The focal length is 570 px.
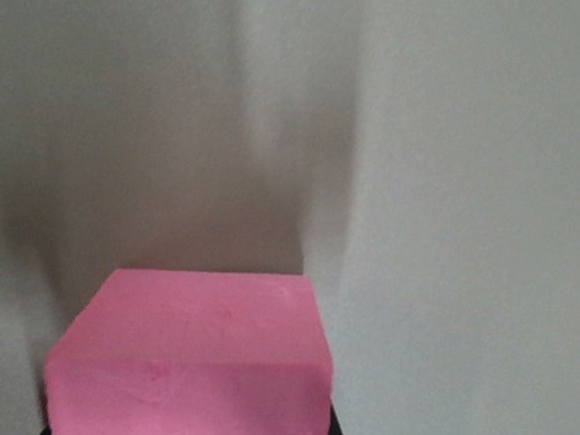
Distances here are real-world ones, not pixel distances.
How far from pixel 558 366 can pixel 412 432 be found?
0.184 feet

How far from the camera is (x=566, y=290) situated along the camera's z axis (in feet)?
0.645

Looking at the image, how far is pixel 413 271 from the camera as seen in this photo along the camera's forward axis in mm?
183

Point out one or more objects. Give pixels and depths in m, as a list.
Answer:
- red block (188, 429): 0.118 m

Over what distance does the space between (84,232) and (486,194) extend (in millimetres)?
121

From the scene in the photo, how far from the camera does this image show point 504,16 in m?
0.161

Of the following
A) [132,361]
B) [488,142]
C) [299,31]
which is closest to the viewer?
[132,361]

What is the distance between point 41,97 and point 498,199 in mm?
136

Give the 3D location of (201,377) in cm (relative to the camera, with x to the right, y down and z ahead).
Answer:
(-1.8, 3.3, 11.6)

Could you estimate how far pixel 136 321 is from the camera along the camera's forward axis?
0.132 meters

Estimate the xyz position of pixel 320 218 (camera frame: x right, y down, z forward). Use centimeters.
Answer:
(0.9, 0.0, 17.1)

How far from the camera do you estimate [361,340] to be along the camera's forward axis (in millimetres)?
189

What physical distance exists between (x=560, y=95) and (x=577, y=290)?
0.067 m

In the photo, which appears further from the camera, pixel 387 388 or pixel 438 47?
pixel 387 388

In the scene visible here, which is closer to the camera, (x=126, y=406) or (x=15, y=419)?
(x=126, y=406)

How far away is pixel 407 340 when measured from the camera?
0.630 ft

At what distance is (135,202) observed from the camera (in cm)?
15.9

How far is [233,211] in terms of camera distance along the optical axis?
0.165 metres
